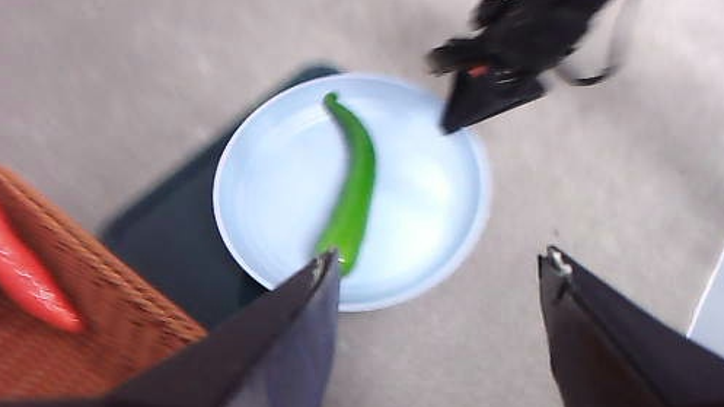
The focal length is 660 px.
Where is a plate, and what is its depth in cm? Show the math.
Location: (431, 209)
Edge pixels: (226, 151), (481, 230)
Size in the image = sqrt((481 - 226)^2 + (230 - 151)^2) = 267 px
True size: about 22.9 cm
Distance from the camera = focal length * true size / size in the image = 660 * 22.9 / 267 = 56.6 cm
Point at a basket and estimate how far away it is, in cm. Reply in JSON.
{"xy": [96, 296], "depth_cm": 45.5}
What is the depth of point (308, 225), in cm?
54.3
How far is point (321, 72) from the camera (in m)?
0.663
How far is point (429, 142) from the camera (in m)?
0.609
